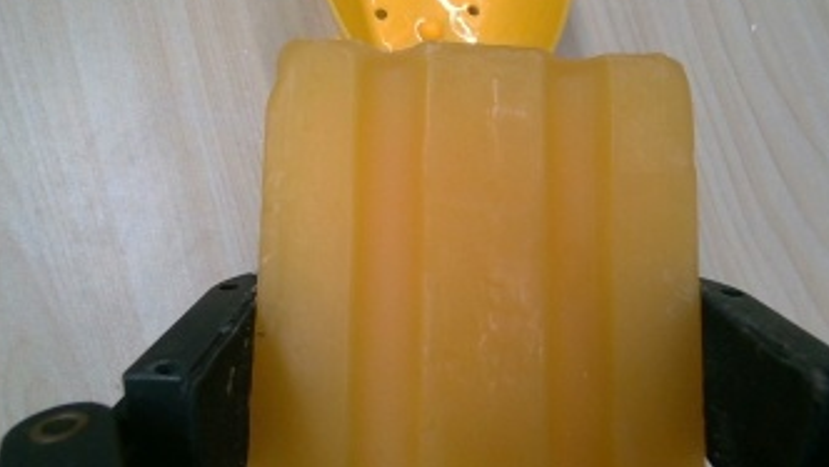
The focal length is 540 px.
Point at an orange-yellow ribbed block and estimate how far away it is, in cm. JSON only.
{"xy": [478, 425], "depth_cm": 7.7}
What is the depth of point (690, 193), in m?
0.083
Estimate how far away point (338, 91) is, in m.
0.084
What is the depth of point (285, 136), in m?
0.083
